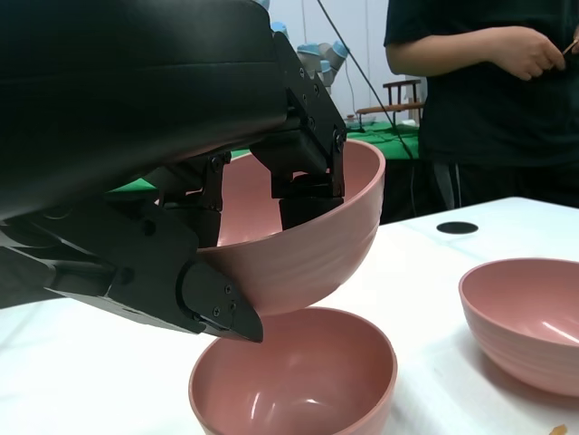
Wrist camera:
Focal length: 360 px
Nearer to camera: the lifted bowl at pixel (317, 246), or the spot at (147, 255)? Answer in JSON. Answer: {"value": "spot at (147, 255)"}
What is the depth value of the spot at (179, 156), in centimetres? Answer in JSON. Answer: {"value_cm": 7}
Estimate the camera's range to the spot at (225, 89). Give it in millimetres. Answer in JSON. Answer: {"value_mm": 76}
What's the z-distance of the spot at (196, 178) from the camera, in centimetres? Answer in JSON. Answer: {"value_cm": 14}
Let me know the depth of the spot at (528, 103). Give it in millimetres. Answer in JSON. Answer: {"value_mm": 736}
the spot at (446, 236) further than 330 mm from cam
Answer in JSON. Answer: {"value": true}
